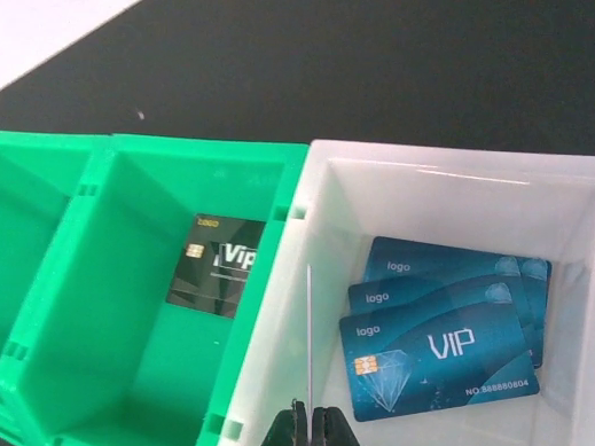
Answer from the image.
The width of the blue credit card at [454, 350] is 5.3 cm.
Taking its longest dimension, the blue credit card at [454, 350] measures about 8.5 cm.
